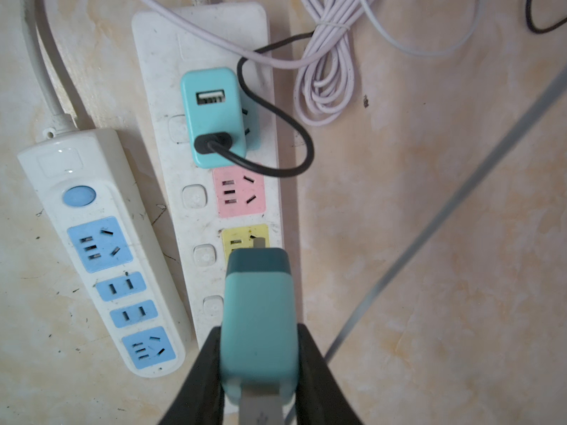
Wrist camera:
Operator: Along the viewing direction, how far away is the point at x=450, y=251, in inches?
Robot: Approx. 10.2in
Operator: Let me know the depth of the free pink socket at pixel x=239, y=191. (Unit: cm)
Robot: Approx. 16.2cm
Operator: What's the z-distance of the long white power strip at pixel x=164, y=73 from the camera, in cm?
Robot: Approx. 13.1cm
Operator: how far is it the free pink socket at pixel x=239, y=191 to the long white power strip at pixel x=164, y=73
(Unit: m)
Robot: Approx. 0.081m
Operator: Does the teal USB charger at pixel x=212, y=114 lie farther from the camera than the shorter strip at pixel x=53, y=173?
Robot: Nope
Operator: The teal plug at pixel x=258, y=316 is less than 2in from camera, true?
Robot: Nope
